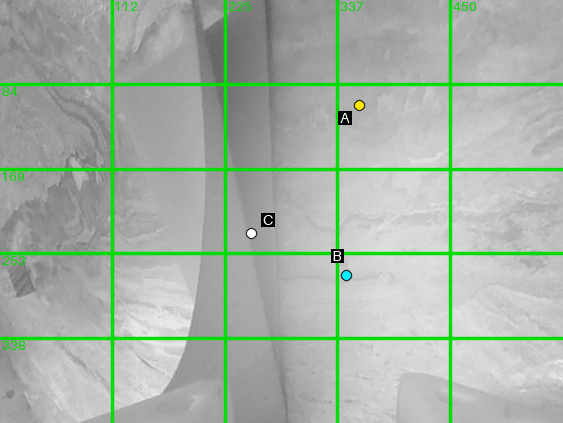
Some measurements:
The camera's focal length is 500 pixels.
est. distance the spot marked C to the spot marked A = 6.1 cm
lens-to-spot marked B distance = 14.0 cm
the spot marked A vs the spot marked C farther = the spot marked C
